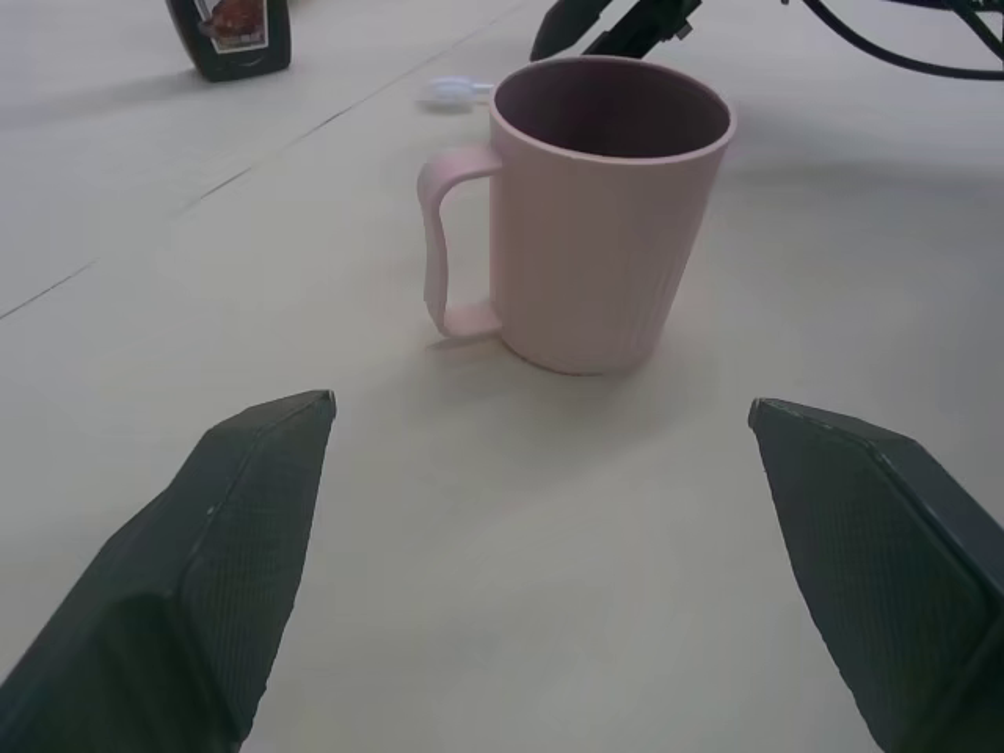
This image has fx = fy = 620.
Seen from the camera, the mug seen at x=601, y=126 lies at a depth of 0.234 m.
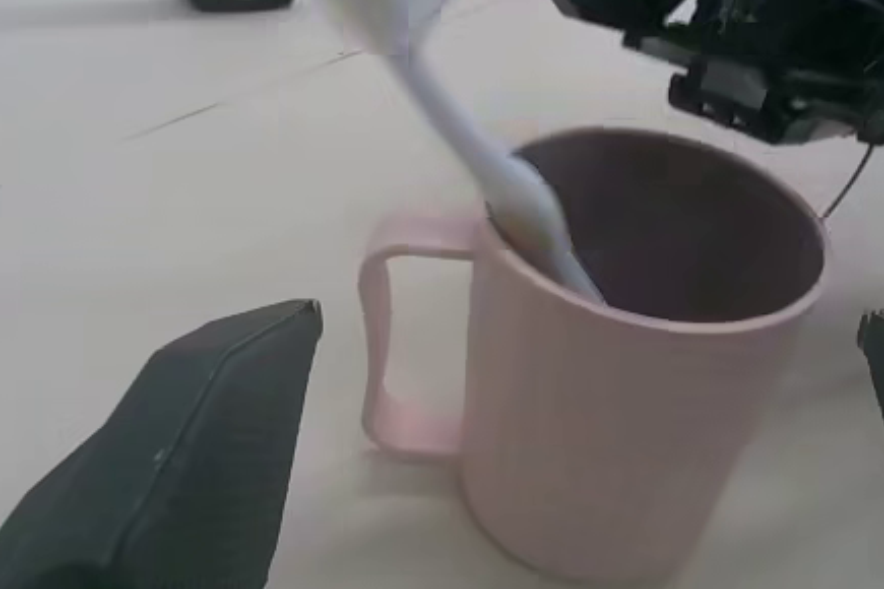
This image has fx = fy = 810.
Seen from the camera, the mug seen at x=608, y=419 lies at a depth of 0.172 m.
